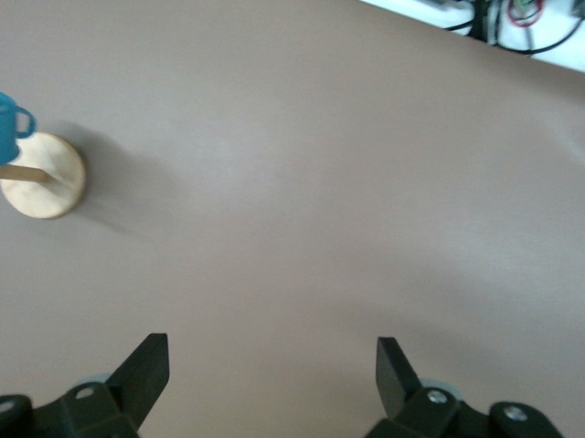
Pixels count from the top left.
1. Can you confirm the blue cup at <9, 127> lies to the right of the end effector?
no
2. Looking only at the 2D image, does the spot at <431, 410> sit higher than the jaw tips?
no
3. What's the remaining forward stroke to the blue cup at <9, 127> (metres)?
0.261 m
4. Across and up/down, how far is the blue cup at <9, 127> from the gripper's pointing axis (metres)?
left: 0.325 m, up: 0.152 m
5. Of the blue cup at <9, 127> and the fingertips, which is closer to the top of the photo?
the blue cup at <9, 127>
